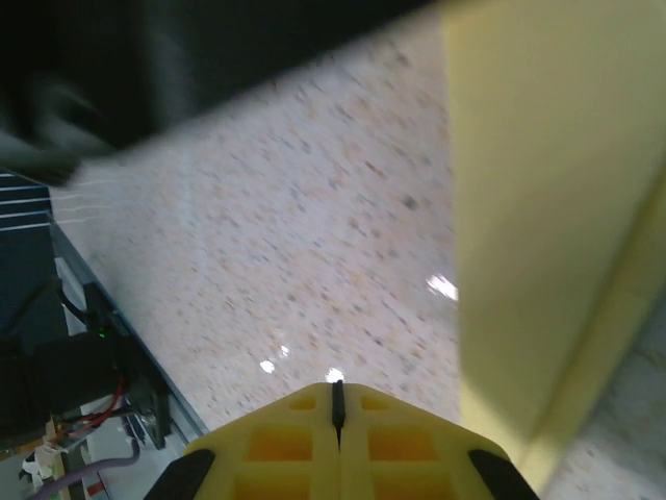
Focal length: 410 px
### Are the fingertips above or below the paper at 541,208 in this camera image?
Below.

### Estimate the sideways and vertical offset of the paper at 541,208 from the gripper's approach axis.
Right 4.3 centimeters / up 4.3 centimeters.

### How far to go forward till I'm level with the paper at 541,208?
1.4 centimeters.

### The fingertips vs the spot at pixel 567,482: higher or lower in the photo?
Higher.

